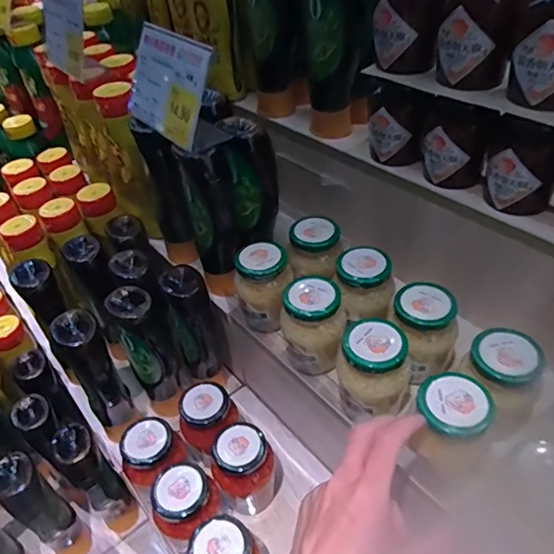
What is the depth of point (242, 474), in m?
0.542
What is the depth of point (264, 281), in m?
0.552
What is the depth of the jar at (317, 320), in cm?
53.3
